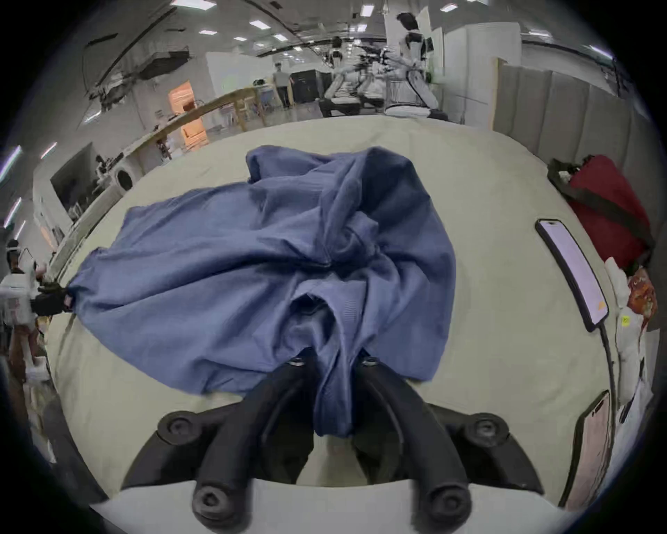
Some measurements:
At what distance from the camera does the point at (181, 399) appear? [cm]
about 9.7 centimetres
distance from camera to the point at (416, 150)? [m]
about 0.314 metres
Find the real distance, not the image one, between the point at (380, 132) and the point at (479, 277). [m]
about 0.446 metres
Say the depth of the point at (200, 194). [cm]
about 25.2 centimetres
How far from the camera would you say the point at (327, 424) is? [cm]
about 6.8 centimetres
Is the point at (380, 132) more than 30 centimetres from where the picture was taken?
yep
